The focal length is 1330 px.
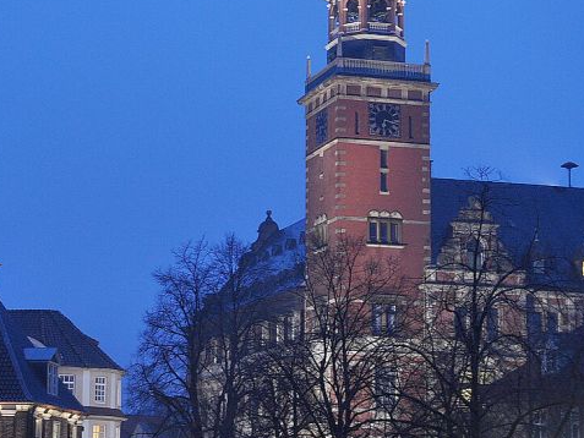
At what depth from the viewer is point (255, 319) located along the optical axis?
204 feet

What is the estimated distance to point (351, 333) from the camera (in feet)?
147

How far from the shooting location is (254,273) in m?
78.0

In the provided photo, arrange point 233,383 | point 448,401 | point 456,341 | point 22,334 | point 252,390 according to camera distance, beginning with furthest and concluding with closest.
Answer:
1. point 22,334
2. point 233,383
3. point 252,390
4. point 456,341
5. point 448,401

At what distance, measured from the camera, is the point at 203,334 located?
61370 mm

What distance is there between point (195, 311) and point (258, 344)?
11.0 feet

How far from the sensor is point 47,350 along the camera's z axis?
2758 inches

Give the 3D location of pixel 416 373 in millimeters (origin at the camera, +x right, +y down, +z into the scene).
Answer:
(4671, 5828, 50697)

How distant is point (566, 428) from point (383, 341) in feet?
65.1

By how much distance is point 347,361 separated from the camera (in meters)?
44.0

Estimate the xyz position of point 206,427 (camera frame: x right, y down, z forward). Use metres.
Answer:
(-3.81, 9.31, 59.25)

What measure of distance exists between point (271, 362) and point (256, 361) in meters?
1.66

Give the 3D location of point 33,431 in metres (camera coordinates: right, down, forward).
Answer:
(-12.68, 10.46, 64.67)

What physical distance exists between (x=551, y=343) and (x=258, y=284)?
17964mm

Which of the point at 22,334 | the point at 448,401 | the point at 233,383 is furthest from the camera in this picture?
the point at 22,334

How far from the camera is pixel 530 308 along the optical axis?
44009 millimetres

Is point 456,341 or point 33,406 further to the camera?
point 33,406

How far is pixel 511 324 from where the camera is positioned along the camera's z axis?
5130 cm

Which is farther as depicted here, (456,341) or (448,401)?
(456,341)

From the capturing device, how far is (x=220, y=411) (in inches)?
2372

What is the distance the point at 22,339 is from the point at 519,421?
4561 centimetres

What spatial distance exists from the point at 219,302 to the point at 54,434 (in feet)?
45.5

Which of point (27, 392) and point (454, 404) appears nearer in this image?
point (454, 404)
